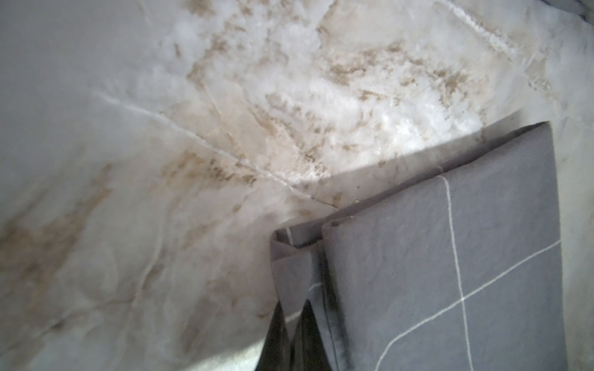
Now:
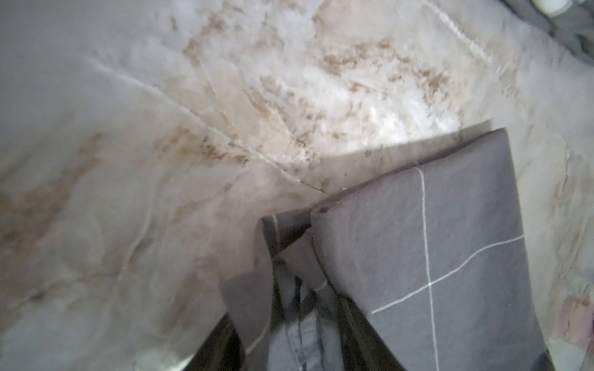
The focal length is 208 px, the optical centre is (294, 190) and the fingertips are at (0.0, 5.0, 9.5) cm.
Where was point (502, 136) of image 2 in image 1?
[544, 133]
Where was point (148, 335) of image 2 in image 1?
[164, 360]
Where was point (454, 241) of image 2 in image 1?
[487, 251]
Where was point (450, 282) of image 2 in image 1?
[485, 295]
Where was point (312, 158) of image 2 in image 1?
[323, 173]
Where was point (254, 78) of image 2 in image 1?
[259, 96]
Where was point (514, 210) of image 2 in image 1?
[555, 213]
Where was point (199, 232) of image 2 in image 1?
[210, 255]
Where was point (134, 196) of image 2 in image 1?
[145, 223]
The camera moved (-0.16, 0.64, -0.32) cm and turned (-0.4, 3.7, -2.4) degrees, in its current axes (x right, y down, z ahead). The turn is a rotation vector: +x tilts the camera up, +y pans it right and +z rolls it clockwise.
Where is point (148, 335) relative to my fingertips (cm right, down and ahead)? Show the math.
Same point in image 1: (164, 360)
Lens distortion: small
Without the rotation = (164, 360) rotated by (0.4, -3.7, 2.4) degrees = (138, 359)
Shift in y = 359 - 335 = 24 px
Pixels from centre = 359 - 190 = 169 px
Depth = (focal length * move down - pixels from centre * move ahead) / shift = (208 * 0.64 - 169 * (-0.32)) / 24 = (133.12 - (-54.08)) / 24 = 187.2 / 24 = 7.8 cm
Right of the camera: about -5.5 cm
Down from the camera: about 5.1 cm
Offset = (right, down, depth) - fingertips = (-5.5, 5.1, 7.8) - (0.0, 5.0, 9.5) = (-5.5, 0.1, -1.7) cm
If I closed now, would that point be between the fingertips? no
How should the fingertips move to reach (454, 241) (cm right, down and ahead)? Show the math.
Same point in image 1: (487, 251)
Lens distortion: small
Without the rotation = (487, 251) rotated by (0.4, -3.7, 2.4) degrees = (461, 253)
Shift in y = 253 - 241 = 12 px
Pixels from centre = 253 - 190 = 63 px
Depth = (focal length * move down - pixels from centre * move ahead) / shift = (208 * 0.64 - 63 * (-0.32)) / 12 = (133.12 - (-20.16)) / 12 = 153.28 / 12 = 12.8 cm
Right of the camera: about 9.9 cm
Down from the camera: about 2.9 cm
Offset = (right, down, depth) - fingertips = (9.9, 2.9, 12.8) - (0.0, 5.0, 9.5) = (9.9, -2.1, 3.3) cm
If I closed now, would that point be between the fingertips? no
